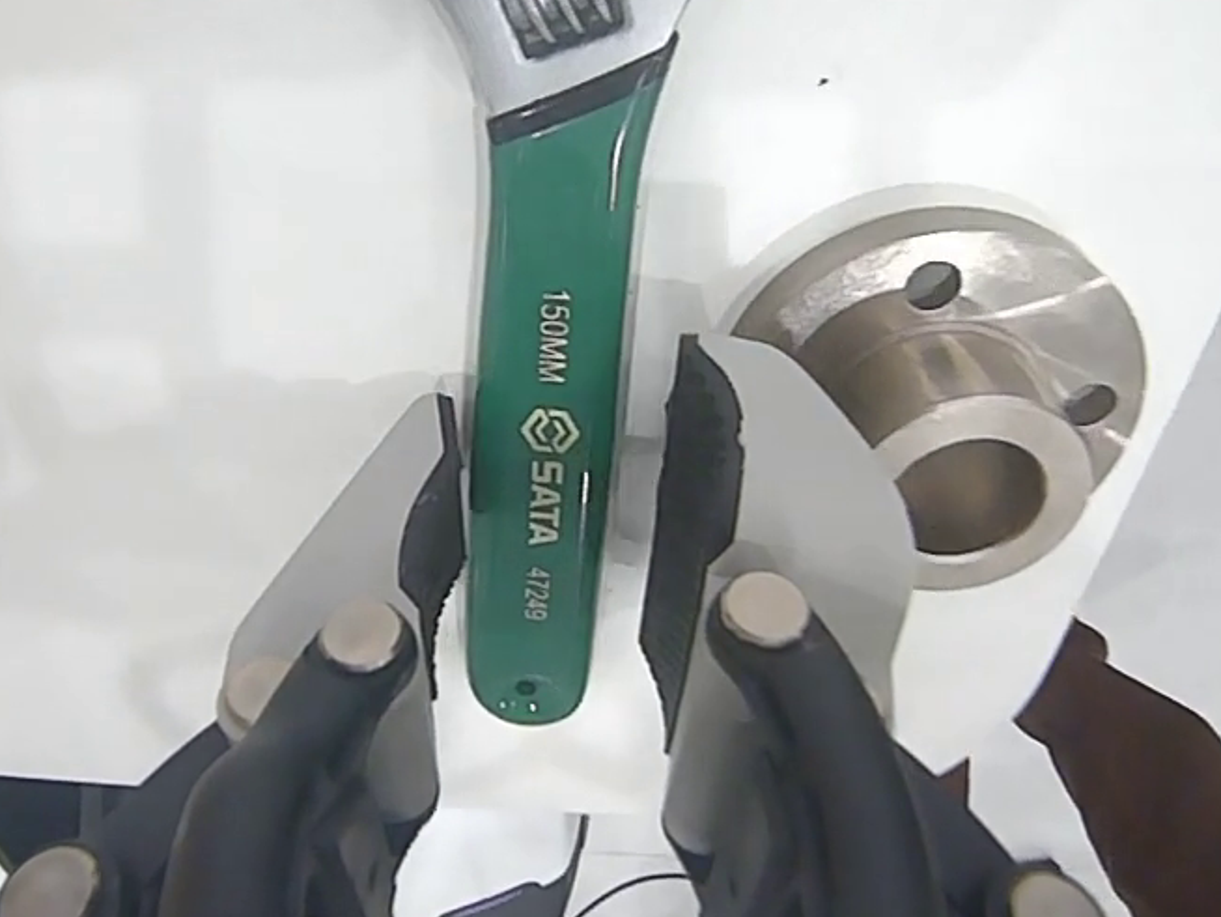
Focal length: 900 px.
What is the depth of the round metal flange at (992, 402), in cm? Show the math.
Real size ≈ 4.4 cm
Edges: (861, 224), (1078, 517)
Apparent size = √((1078 − 861)² + (517 − 224)²) = 365 px
Depth = focal length × real size / apparent size = 900 × 4.4 / 365 = 10.8 cm
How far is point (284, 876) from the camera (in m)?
0.066
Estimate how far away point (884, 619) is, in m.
0.091
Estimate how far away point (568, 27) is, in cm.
9.4
